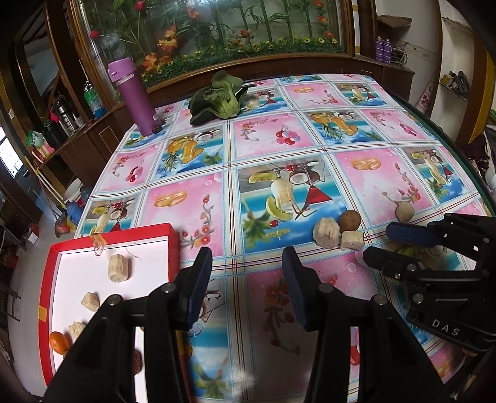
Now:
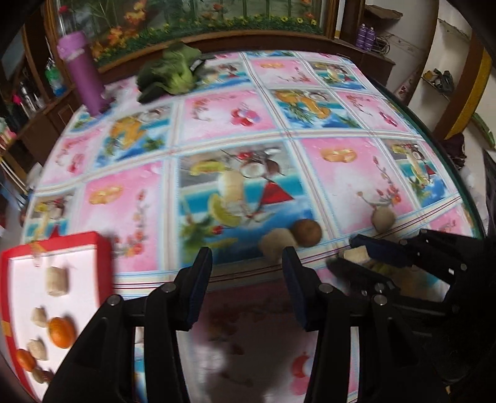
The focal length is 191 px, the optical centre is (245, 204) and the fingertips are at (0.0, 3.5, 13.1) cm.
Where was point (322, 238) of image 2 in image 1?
[359, 226]
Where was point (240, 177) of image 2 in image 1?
[289, 184]
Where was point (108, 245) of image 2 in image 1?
[177, 237]
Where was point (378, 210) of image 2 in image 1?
[401, 206]
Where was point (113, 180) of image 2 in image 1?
[176, 187]
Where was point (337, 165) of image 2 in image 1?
[364, 172]
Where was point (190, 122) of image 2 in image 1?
[241, 141]
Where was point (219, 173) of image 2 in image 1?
[271, 181]
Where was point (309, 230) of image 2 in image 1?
[353, 219]
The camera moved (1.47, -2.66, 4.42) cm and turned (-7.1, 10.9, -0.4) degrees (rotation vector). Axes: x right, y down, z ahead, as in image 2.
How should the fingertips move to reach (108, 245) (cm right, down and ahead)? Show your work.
Match in image 1: (177, 237)
Lens distortion: too large to triangulate
Depth by eye ≈ 14.2 cm
Right of the camera ≈ -12.9 cm
Down from the camera ≈ 3.8 cm
From the fingertips = (right, down, depth) − fingertips = (-12.9, 3.8, 14.2) − (0.0, 3.5, 13.1) = (-12.9, 0.3, 1.1) cm
Between the fingers? no
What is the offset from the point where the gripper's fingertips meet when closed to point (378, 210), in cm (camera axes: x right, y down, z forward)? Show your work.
Match in image 1: (401, 206)
Lens distortion: too large to triangulate
Depth by eye ≈ 15.3 cm
Right of the camera ≈ 13.0 cm
Down from the camera ≈ 0.6 cm
From the fingertips = (right, down, depth) − fingertips = (13.0, 0.6, 15.3) − (0.0, 3.5, 13.1) = (13.0, -2.9, 2.2) cm
Between the fingers? no
